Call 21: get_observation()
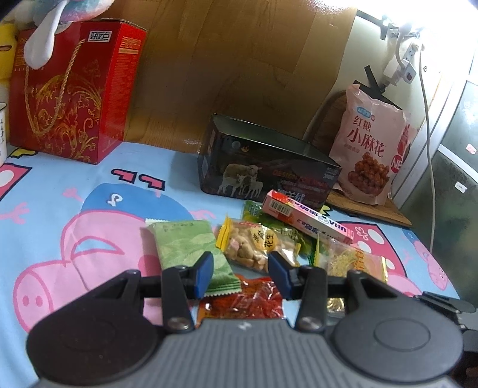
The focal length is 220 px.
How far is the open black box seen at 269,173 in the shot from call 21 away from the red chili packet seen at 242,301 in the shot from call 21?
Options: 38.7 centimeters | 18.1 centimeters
18.1 centimeters

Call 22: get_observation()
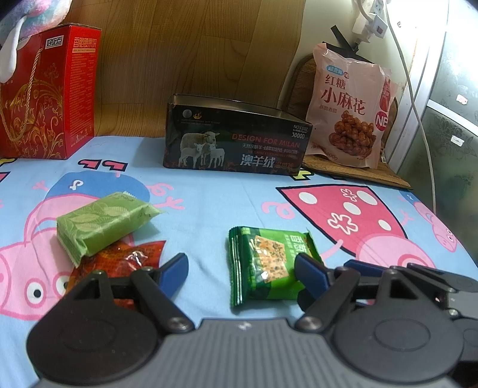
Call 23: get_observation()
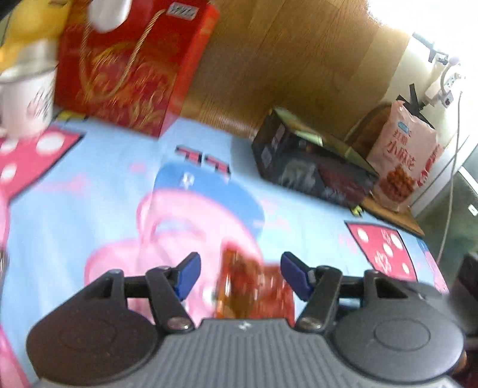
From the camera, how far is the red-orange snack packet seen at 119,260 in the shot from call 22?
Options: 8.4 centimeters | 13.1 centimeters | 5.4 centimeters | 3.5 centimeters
13.1 centimeters

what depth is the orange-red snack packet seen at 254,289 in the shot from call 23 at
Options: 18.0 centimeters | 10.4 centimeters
18.0 centimeters

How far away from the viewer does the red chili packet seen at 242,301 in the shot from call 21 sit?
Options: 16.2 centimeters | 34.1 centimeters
16.2 centimeters

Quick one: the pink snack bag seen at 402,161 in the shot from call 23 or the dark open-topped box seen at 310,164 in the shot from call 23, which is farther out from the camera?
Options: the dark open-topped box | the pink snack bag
the pink snack bag

